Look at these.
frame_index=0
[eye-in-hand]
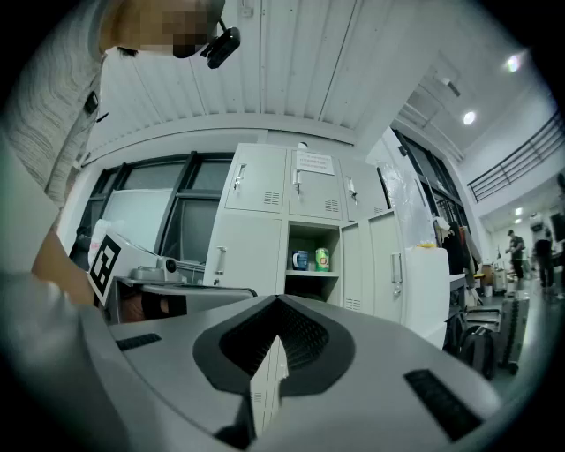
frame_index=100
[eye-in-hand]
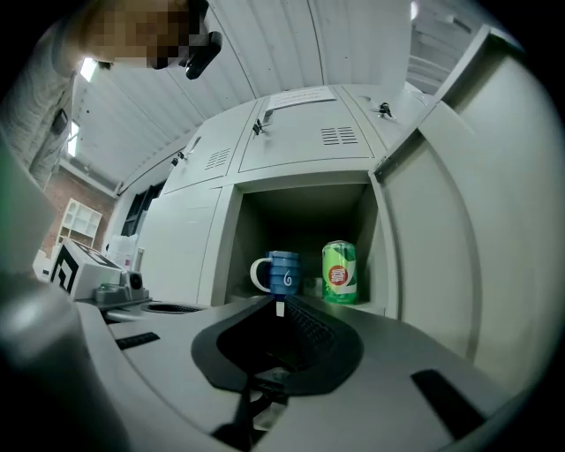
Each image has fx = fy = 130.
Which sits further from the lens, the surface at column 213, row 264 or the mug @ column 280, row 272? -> The mug @ column 280, row 272.
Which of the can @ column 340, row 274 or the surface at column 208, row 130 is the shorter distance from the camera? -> The can @ column 340, row 274.
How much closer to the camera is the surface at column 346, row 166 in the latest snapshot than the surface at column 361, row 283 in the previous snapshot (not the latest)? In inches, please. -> 9.4 inches.
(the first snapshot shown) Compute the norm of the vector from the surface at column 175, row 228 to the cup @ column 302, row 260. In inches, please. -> About 58.7 inches.
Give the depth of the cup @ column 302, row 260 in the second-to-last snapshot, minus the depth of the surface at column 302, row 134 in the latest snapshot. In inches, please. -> 13.2 inches.
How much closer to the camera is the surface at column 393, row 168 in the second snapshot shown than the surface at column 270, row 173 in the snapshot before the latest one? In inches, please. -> 19.7 inches.
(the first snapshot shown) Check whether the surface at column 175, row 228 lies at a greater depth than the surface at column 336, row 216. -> Yes.
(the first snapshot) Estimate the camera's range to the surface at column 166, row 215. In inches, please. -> About 47.6 inches.
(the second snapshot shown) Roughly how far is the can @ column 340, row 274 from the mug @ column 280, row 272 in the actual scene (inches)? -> About 4.0 inches.
